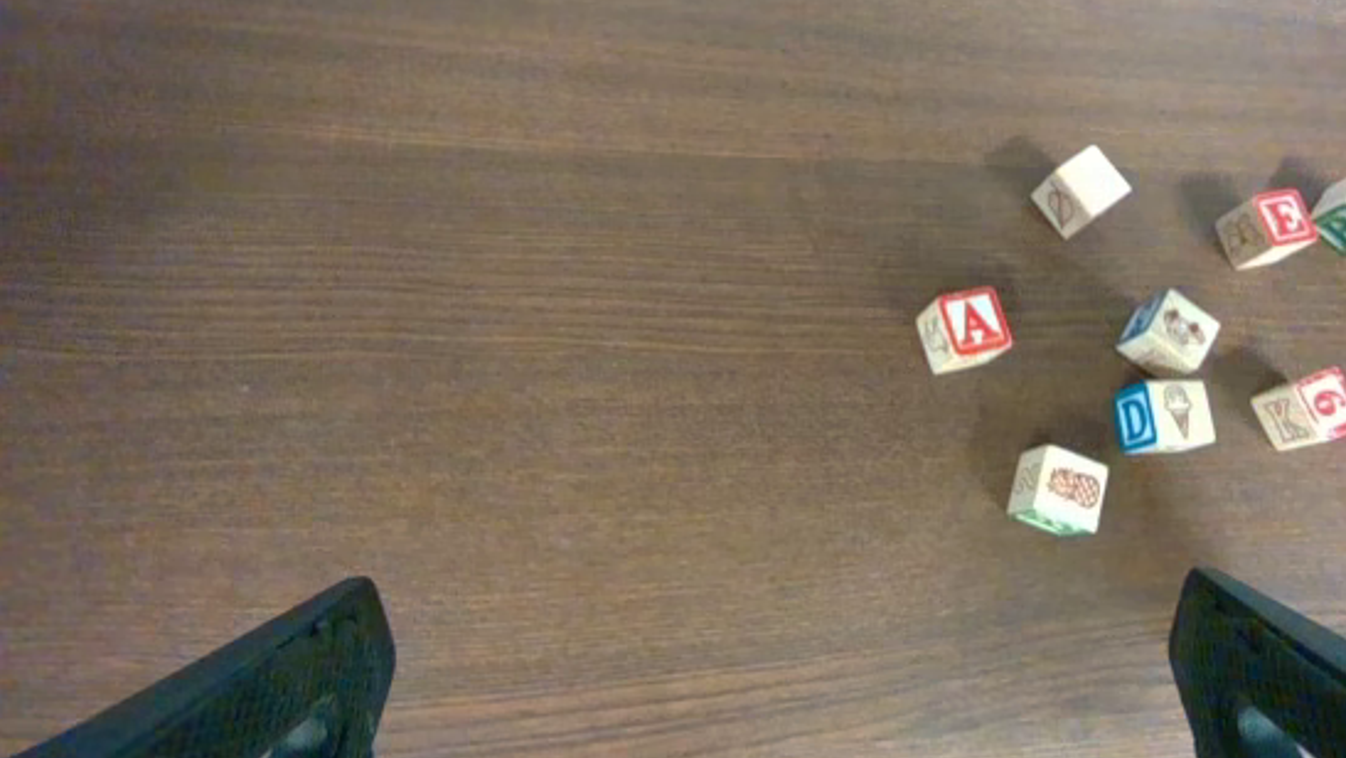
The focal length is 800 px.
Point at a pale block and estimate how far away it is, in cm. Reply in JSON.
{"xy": [1083, 188], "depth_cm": 40.5}
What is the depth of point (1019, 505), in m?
0.36
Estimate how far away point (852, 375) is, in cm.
38.6
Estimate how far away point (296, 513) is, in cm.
32.6
